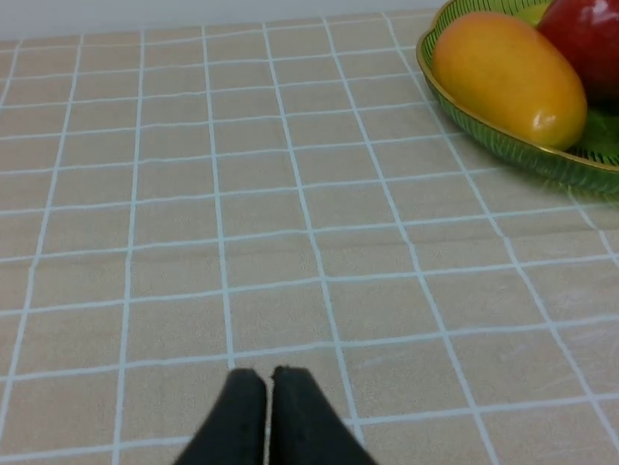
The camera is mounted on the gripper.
<question>Point (300, 70) to the plate at (581, 168), how far? Answer in a sentence.</question>
<answer>Point (300, 70) and the plate at (581, 168) are 0.215 metres apart.</answer>
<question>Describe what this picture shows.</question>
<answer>A dark gripper points over a beige surface with a grid of pale lines, and a green dish holding a yellow-orange fruit and a red fruit sits at the upper right.</answer>
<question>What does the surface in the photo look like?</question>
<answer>It is a beige or light brown surface with a grid of pale lines, like tiles.</answer>
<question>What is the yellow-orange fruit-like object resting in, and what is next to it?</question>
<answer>It is resting in a green dish, next to a dark red round object.</answer>
<question>Depth reading at point (123, 261)? Answer in a sentence.</question>
<answer>Looking through the camera, point (123, 261) is about 0.332 metres away.</answer>
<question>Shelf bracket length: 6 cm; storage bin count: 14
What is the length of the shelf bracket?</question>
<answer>6 cm</answer>
<question>Does the plate at (581, 168) appear closer to the camera than point (452, 433) in this picture? (Y/N)</question>
<answer>N</answer>
